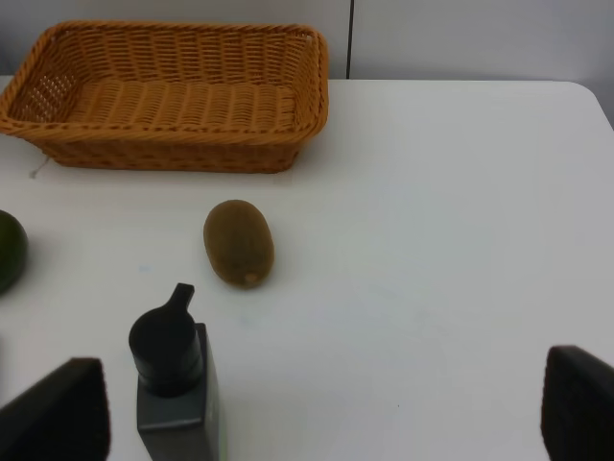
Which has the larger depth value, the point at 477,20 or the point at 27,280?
The point at 477,20
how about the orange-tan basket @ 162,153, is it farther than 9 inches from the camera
Yes
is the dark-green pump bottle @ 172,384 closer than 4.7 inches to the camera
No
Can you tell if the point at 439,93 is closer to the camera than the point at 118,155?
No
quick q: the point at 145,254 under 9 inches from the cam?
No
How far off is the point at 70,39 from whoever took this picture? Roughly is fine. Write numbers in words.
Twenty-five inches
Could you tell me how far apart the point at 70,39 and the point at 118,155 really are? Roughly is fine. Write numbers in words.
Seven inches
